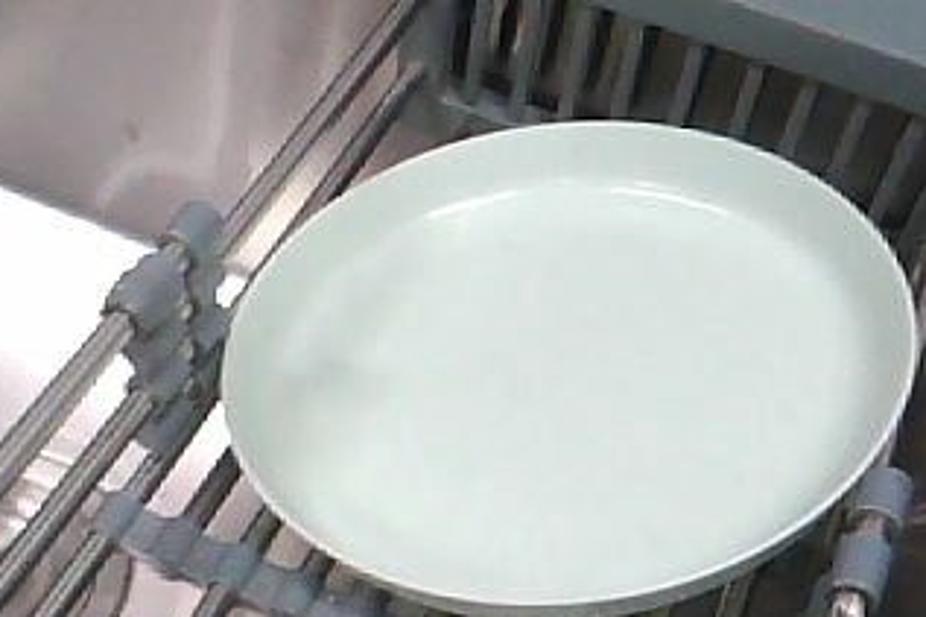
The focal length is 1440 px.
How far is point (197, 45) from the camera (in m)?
0.527
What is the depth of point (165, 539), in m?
0.377
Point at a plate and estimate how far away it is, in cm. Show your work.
Position in the image: (559, 369)
Edges: (227, 408), (915, 332)
Apparent span = sqrt((915 - 227)^2 + (408 - 332)^2) = 692 px
Real span: about 17.7 cm
Depth = focal length * real span / apparent span = 1440 * 17.7 / 692 = 36.8 cm
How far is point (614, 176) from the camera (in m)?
0.437
